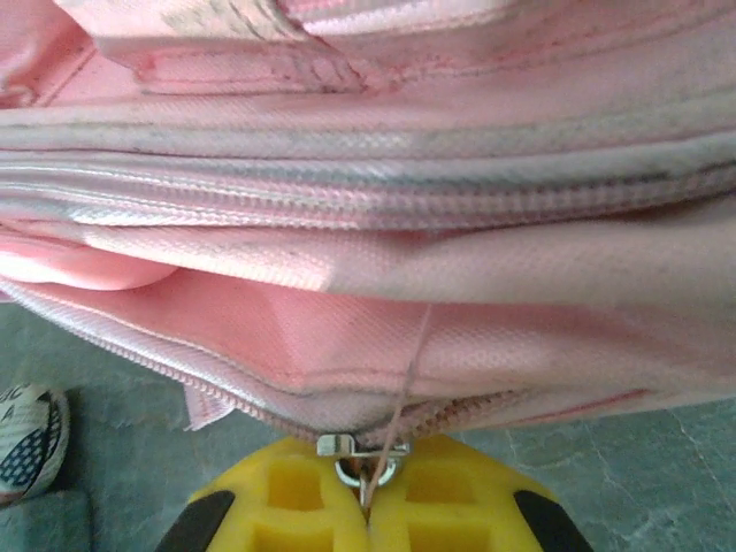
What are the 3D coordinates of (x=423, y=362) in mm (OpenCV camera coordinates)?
(8, 15, 75)

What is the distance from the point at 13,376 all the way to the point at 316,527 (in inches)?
12.80

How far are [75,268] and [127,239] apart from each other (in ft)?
0.049

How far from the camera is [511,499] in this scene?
2.40 inches

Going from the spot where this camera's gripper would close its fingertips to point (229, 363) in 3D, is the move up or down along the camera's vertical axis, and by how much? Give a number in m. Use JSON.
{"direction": "up", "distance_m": 0.018}

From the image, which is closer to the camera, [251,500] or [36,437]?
[251,500]

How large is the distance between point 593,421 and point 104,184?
0.440 feet

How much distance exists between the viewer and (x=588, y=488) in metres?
0.125

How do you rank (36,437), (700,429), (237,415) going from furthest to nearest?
(36,437), (237,415), (700,429)

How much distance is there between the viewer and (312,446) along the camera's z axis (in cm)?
7.5

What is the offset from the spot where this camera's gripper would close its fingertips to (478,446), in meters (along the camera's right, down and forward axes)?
(0.033, 0.020, 0.048)

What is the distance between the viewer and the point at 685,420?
0.386ft

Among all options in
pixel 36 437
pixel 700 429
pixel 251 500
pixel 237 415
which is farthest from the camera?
pixel 36 437

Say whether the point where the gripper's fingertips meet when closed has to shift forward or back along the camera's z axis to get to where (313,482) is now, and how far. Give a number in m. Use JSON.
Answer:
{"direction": "back", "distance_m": 0.023}

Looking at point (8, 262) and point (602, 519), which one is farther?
point (602, 519)

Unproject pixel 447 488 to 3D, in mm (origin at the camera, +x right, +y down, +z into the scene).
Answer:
(12, 34, 71)

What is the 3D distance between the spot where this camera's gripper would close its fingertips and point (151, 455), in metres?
0.167

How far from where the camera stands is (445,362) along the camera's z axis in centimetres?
7.4

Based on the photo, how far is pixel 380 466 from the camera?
0.069 metres

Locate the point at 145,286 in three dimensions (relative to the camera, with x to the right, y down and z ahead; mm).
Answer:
(-45, 3, 89)

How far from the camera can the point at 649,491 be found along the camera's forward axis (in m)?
0.118

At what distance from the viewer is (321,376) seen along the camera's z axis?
3.15 inches

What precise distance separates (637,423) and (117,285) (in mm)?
133

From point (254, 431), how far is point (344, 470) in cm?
12.9

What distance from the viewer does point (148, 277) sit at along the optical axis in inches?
3.45

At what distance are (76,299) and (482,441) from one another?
11.8cm

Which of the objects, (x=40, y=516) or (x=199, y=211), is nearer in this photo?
(x=199, y=211)
